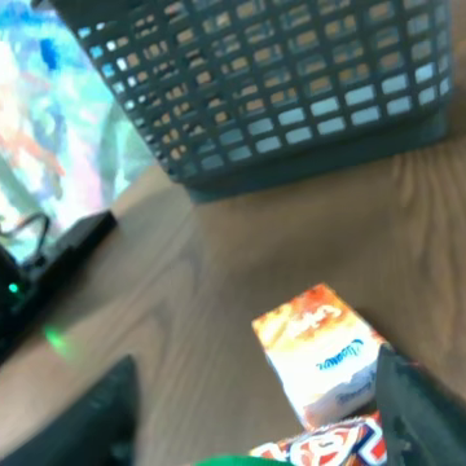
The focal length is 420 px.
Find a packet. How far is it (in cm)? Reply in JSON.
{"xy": [320, 341], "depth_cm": 21.6}
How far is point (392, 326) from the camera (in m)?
0.25
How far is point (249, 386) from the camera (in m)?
0.25
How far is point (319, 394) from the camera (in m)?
0.20
